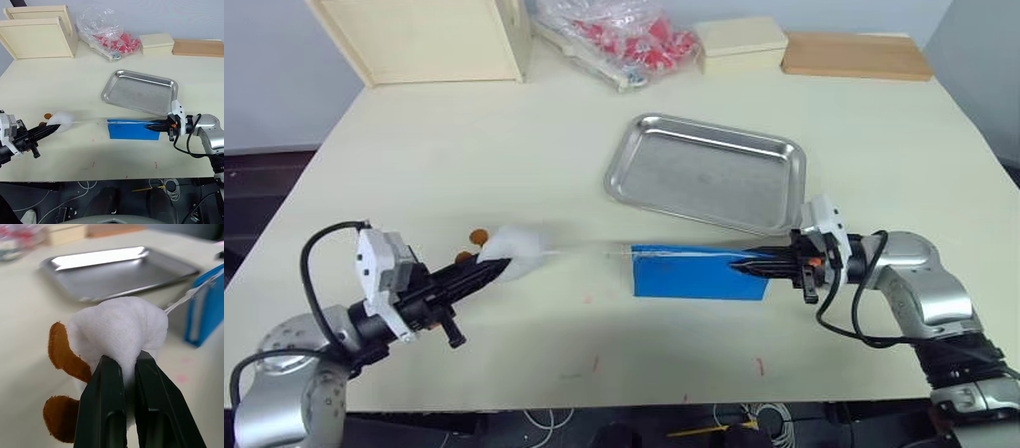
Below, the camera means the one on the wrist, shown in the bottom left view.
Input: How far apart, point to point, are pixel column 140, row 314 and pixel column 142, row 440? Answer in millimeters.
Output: 55 millimeters
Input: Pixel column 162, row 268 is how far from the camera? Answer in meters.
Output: 0.455 meters
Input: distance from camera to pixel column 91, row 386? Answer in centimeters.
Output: 6.8 centimeters
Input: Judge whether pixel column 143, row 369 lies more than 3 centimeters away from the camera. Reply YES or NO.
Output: YES
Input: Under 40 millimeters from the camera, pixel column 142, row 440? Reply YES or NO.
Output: NO
